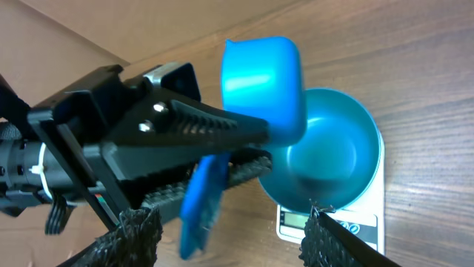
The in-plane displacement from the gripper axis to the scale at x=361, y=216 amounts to 6.8 in to the right and 6.7 in down.
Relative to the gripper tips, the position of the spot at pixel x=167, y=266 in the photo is lower.
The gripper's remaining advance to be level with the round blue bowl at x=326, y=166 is 9.2 in.
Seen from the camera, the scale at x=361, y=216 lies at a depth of 13.0 in.
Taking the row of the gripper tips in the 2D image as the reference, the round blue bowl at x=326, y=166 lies above it.
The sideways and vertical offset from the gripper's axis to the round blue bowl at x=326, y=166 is 5.3 in to the right and 4.9 in down.
